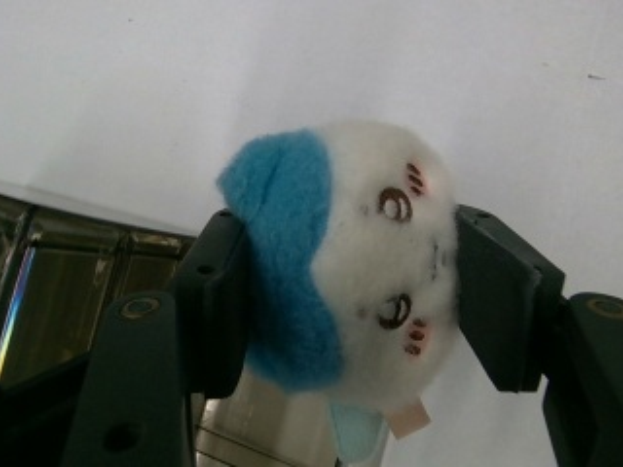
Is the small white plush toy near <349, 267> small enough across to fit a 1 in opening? no
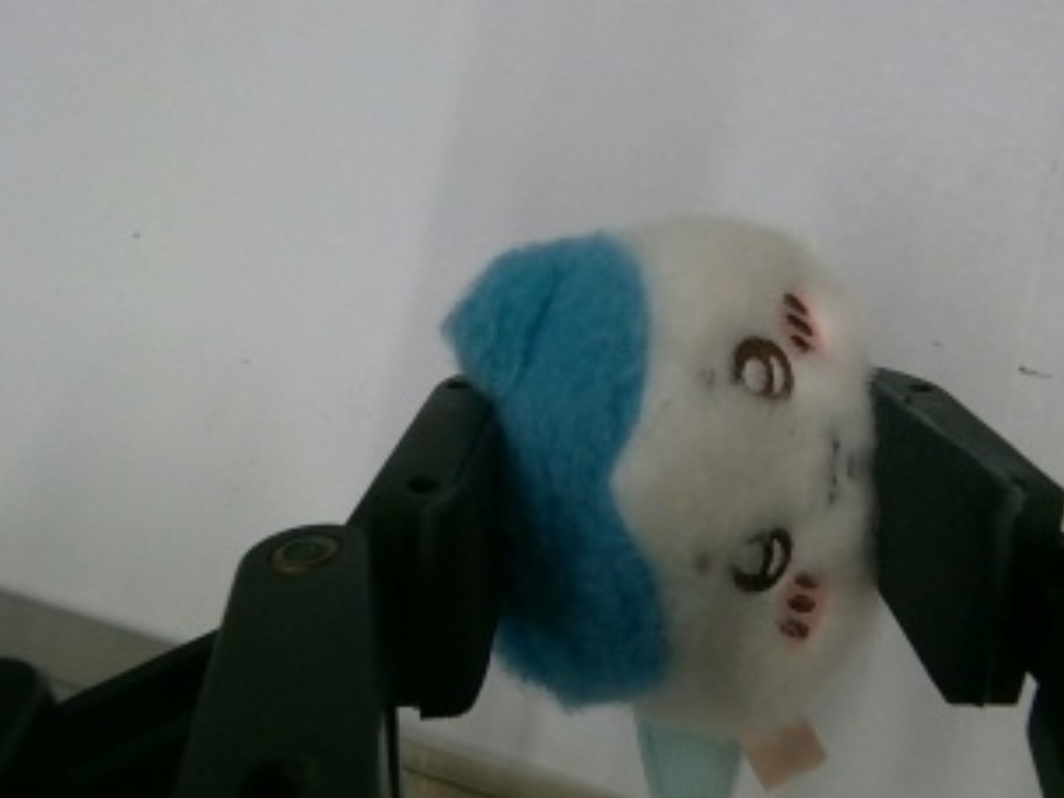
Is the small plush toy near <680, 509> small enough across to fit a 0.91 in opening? no
